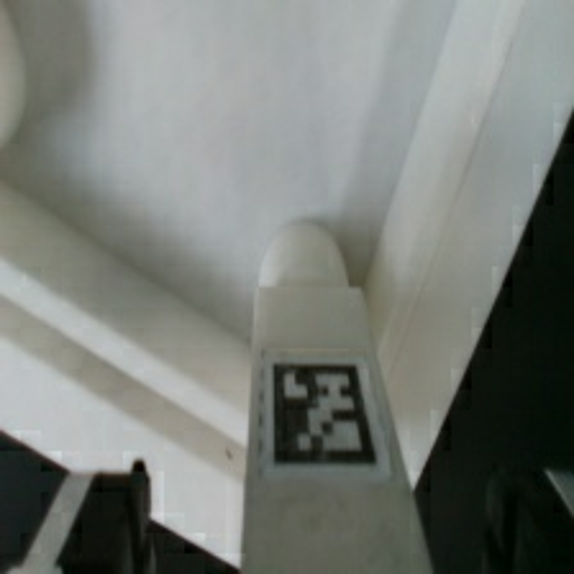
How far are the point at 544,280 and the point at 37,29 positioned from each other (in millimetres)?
180

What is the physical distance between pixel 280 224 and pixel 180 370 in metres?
0.04

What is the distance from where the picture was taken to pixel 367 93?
133 millimetres

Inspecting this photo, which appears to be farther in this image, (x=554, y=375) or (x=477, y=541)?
(x=477, y=541)

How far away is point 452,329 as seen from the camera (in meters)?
0.13

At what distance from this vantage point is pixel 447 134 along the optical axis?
0.380 ft

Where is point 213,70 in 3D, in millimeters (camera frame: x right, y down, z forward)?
(-25, -38, 130)

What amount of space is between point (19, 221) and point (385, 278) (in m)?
0.12

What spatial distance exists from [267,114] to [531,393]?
0.12 meters

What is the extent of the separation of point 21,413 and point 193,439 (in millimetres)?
55

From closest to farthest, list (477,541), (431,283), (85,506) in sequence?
1. (85,506)
2. (431,283)
3. (477,541)

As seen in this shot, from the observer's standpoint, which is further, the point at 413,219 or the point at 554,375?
the point at 554,375

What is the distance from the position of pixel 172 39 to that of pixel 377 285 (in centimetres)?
8.0

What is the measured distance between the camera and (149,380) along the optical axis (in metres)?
0.13

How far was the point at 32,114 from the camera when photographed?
132 mm

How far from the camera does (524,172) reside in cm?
11.4

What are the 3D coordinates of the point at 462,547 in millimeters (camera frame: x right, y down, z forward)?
(77, 67, 183)

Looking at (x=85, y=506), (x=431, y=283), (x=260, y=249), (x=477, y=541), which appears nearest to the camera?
(x=85, y=506)

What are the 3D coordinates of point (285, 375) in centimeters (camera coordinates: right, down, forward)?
(-0.1, 1.2, 9.6)

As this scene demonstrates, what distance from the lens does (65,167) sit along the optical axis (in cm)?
13.6

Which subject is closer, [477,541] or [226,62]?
[226,62]

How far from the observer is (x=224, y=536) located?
14.4 centimetres

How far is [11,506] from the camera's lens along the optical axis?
0.568ft
